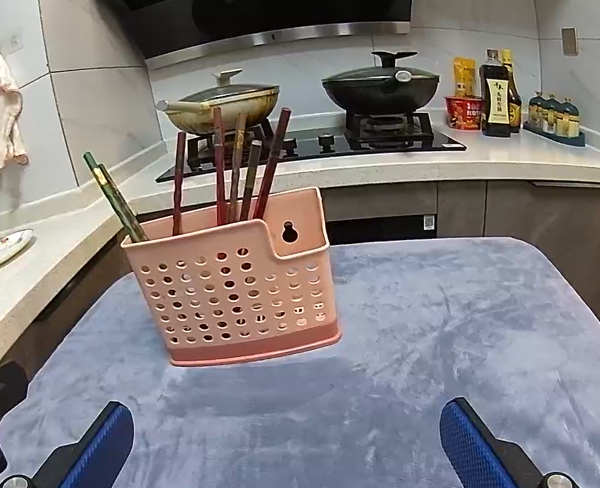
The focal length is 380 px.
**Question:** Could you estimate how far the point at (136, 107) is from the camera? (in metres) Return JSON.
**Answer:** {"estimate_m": 1.13}

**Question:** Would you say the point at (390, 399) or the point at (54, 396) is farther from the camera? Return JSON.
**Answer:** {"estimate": "point at (54, 396)"}

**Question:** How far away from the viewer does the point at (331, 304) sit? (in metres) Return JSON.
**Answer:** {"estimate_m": 0.36}

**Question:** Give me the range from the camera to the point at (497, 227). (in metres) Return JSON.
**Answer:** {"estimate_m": 0.81}

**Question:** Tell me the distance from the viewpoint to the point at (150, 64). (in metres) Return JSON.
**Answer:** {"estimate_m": 1.16}

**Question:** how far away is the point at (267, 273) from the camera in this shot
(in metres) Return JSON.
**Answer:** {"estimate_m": 0.33}

